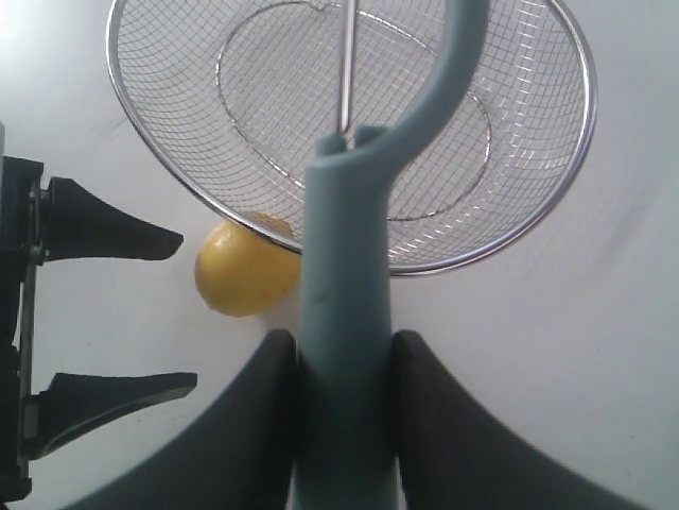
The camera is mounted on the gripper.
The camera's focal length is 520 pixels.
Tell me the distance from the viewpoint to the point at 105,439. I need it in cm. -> 33.8 centimeters.
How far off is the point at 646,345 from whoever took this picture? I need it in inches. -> 11.1 inches.
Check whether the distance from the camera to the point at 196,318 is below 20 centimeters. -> No.
